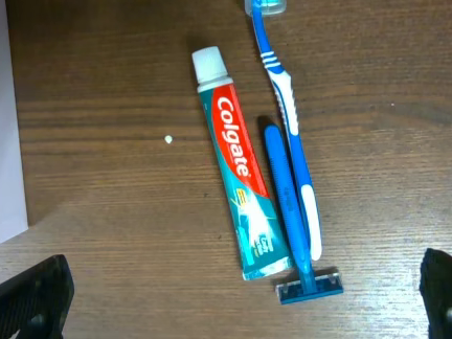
* **three-part gripper move to the toothbrush seen at (270,2):** Right 2.0 cm; up 6.7 cm; forward 13.8 cm.
* **pre-approach end effector alignment for the blue razor seen at (312,287):** Right 5.0 cm; down 9.7 cm.
* **remaining gripper advance to the toothpaste tube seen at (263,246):** 9.4 cm.
* **the blue razor seen at (312,287) distance along gripper axis:** 8.8 cm.
